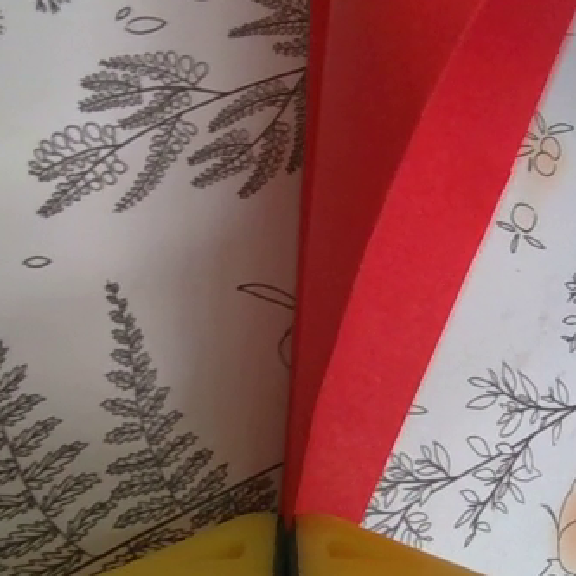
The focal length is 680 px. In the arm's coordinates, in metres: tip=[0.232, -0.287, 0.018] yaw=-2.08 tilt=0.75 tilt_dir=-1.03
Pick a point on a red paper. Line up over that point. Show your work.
Red paper: pixel (443, 19)
Going straight down, the gripper lands at: (273, 538)
Gap right in the picture: about 0.003 m
Gap up in the picture: about 0.059 m
Picture right, in the arm's axes = (cos(yaw), sin(yaw)) = (cos(-2.08), sin(-2.08)) = (-0.487, -0.873)
Picture up, in the arm's axes = (-sin(yaw), cos(yaw)) = (0.873, -0.487)
Move = gap right * picture right + gap up * picture up = 0.003 * (-0.487, -0.873) + 0.059 * (0.873, -0.487) = (0.050, -0.031) m
Goal = tip + move = (0.232, -0.287) + (0.050, -0.031) = (0.282, -0.318) m
Distance to move = sqrt(0.050^2 + (-0.031)^2) = 0.059 m
Already lined up (within 0.02 m)? 0.059 >= 0.02, so no
